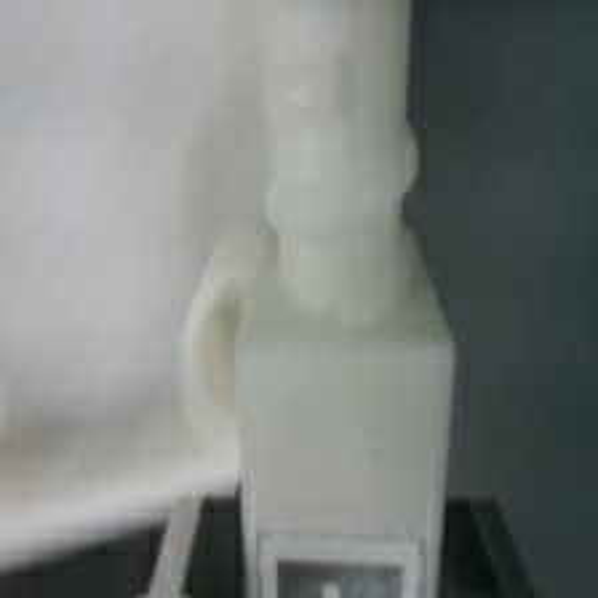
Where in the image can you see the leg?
(337,401)

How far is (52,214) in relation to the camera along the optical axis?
166 mm

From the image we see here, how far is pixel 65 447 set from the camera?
188mm

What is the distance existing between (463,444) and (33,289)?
185mm

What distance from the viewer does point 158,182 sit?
16.3cm

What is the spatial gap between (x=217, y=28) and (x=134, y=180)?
0.046 m

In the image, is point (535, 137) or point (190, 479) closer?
point (535, 137)

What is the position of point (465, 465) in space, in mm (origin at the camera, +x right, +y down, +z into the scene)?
(73, 43, 189)

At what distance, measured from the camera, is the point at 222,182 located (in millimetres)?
163

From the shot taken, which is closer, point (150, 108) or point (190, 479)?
point (150, 108)

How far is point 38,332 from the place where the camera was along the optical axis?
0.577ft

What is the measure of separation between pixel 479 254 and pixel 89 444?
0.173 m

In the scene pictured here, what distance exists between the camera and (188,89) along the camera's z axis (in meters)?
0.157

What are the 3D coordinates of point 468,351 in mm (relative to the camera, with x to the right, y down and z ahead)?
(70, 13, 178)

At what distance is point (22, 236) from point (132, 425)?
61mm

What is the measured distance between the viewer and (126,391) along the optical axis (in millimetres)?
182

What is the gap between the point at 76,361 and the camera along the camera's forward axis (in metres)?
0.179

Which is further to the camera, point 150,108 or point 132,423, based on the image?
point 132,423
